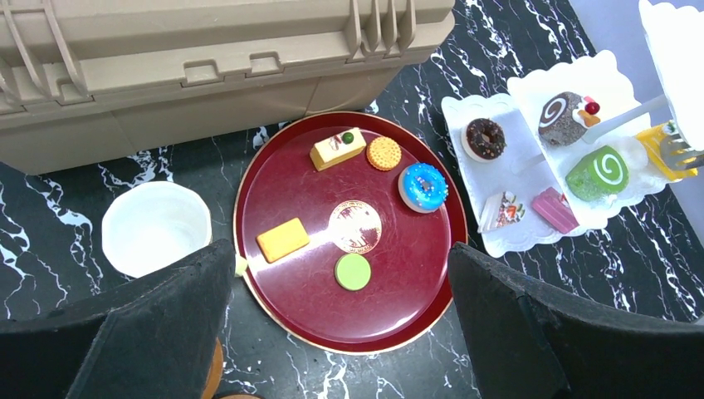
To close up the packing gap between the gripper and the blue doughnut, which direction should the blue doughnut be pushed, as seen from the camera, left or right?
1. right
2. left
2.

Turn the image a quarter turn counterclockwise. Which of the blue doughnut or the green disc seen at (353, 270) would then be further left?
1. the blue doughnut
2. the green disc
1.

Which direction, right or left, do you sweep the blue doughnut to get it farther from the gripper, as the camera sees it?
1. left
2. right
2.

